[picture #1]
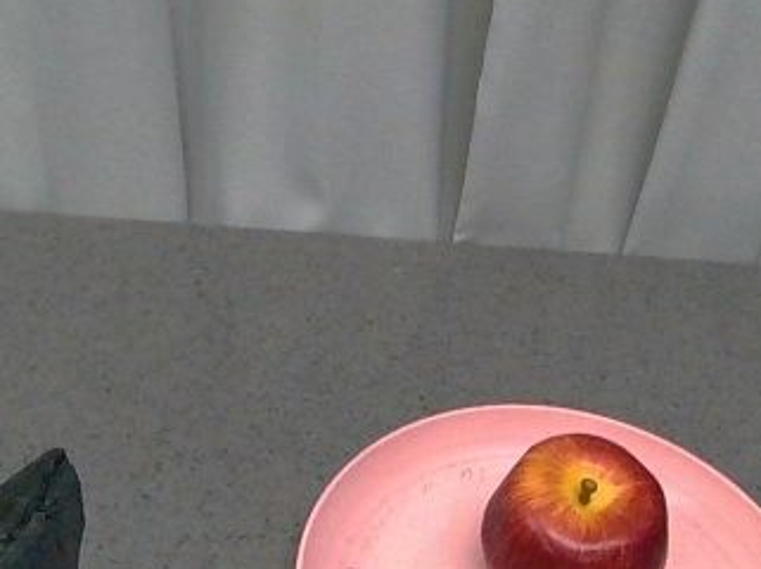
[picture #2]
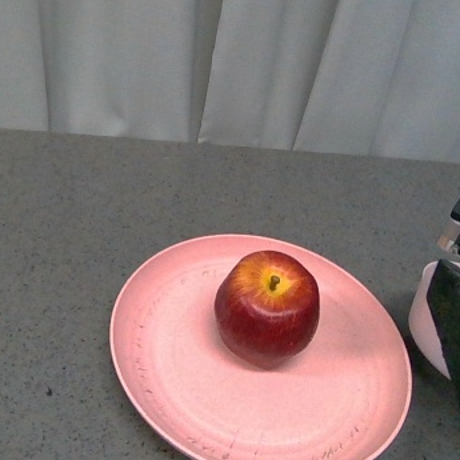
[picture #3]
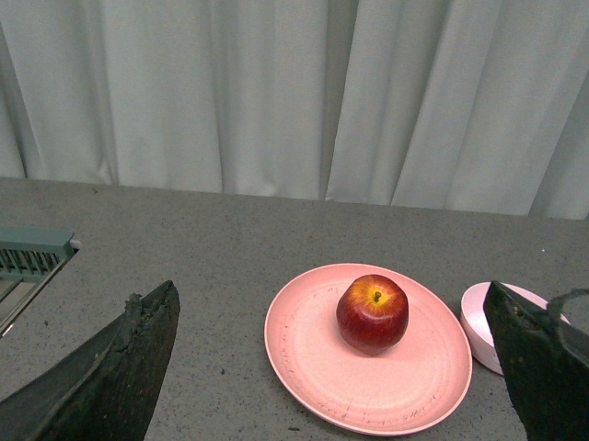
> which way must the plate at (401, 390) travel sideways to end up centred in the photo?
Left
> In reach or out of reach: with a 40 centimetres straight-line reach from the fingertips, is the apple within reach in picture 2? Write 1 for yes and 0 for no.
1
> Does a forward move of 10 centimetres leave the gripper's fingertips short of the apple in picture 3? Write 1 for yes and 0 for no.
1
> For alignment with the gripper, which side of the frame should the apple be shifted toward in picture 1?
Left
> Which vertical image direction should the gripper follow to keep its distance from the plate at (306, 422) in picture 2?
Up
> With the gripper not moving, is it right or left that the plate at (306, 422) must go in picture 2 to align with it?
Left
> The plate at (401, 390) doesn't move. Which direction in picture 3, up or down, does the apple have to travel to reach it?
Down
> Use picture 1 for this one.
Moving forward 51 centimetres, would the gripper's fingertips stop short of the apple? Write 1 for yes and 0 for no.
0
